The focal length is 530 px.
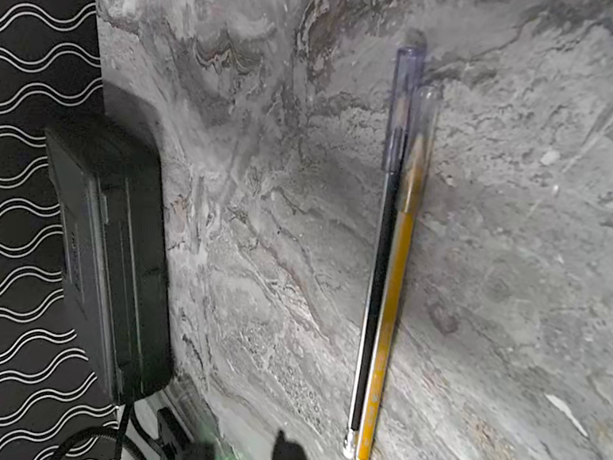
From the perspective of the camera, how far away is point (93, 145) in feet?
1.510

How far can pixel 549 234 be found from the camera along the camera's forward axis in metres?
0.180

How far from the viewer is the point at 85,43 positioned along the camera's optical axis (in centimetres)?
58.6

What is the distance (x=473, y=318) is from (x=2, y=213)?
56.4 cm

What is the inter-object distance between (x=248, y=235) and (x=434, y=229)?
15.7cm

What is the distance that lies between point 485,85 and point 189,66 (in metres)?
0.242

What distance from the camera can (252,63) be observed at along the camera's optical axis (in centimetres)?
30.2

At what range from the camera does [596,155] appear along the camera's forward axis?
16.3cm

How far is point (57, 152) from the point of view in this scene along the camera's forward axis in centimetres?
49.9

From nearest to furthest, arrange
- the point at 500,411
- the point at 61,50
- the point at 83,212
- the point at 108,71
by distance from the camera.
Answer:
the point at 500,411 → the point at 83,212 → the point at 108,71 → the point at 61,50

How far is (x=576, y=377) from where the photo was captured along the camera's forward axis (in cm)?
18.4

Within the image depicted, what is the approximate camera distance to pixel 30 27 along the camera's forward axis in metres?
0.549

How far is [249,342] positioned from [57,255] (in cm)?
38.3

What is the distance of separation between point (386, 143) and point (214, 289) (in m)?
0.221

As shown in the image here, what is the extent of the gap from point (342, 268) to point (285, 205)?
0.052m

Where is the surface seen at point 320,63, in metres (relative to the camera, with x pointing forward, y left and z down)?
(0.253, -0.006, -0.076)

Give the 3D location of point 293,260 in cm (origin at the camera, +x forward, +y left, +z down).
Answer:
(30.7, 0.9, 1.5)

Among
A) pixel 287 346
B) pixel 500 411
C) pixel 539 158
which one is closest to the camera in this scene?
pixel 539 158

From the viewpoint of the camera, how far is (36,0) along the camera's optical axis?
545 millimetres

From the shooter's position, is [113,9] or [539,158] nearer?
[539,158]

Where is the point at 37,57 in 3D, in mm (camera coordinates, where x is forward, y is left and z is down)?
(563, 306, -183)

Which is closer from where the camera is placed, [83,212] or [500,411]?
[500,411]

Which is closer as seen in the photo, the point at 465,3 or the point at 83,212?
the point at 465,3
